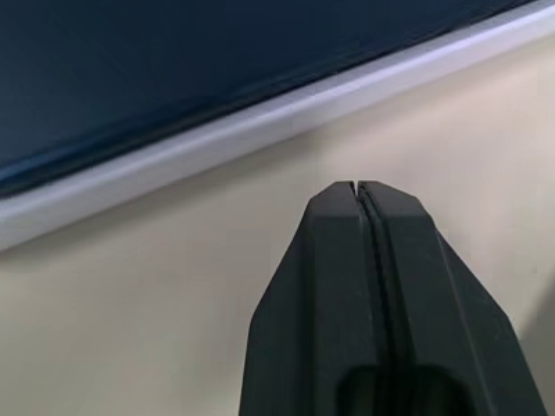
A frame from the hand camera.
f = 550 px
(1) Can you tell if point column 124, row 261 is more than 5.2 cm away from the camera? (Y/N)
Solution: Y
